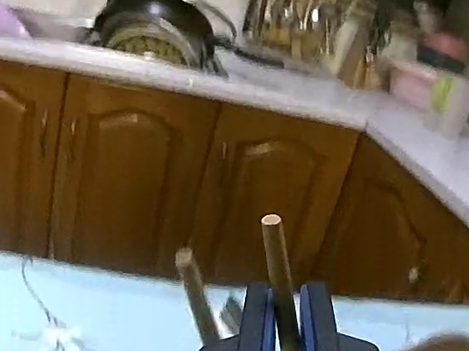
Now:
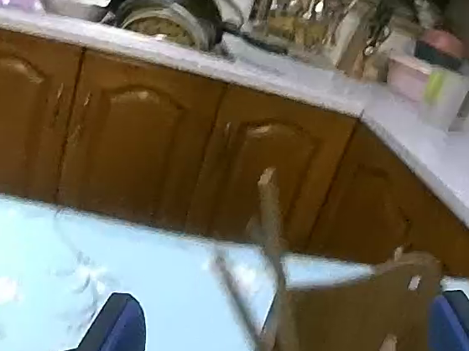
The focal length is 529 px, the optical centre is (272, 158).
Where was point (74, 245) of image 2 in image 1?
[42, 303]
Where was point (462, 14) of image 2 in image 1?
[464, 15]
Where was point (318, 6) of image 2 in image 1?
[314, 14]
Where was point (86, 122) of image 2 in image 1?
[75, 151]
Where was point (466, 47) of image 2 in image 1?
out of view
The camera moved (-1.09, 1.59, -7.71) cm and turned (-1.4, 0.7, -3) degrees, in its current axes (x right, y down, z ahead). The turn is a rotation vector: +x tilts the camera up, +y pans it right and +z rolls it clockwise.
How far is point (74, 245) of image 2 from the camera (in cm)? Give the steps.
Match in image 1: (42, 303)
Lens distortion: too large to triangulate
Depth by eye ~ 46.9 cm
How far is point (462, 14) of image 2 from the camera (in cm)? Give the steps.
Match in image 1: (464, 15)
Lens distortion: too large to triangulate
Depth by eye ~ 192.4 cm
